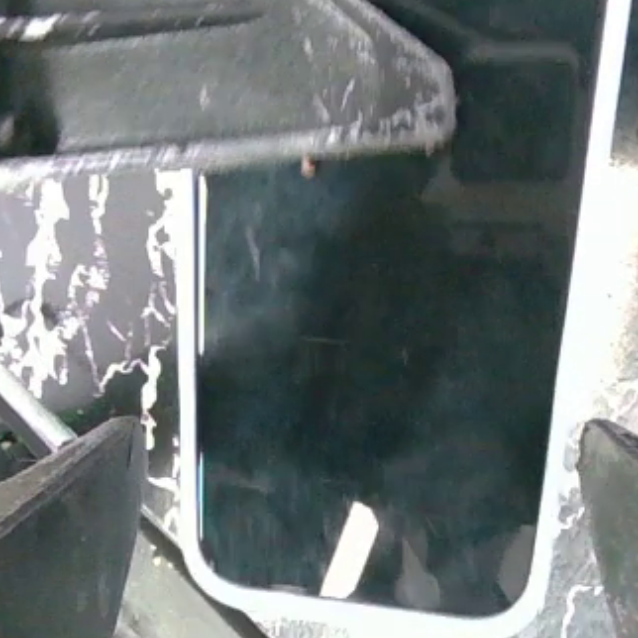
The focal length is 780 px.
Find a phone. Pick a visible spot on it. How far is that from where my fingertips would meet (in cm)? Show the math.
Where the fingertips would meet: at (361, 436), depth ≈ 14.9 cm
Phone: at (373, 321), depth ≈ 14.3 cm
Forward = object depth - fingertip depth = 14.3 - 14.9 = -0.6 cm
Right of the fingertips ≈ 0.2 cm
Down from the fingertips ≈ -2.2 cm
Distance = √(forward² + right² + down²) = √((-0.6)² + 0.2² + (-2.2)²) = 2.3 cm
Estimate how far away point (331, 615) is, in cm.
16.0
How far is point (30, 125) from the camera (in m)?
0.125
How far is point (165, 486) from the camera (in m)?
0.396
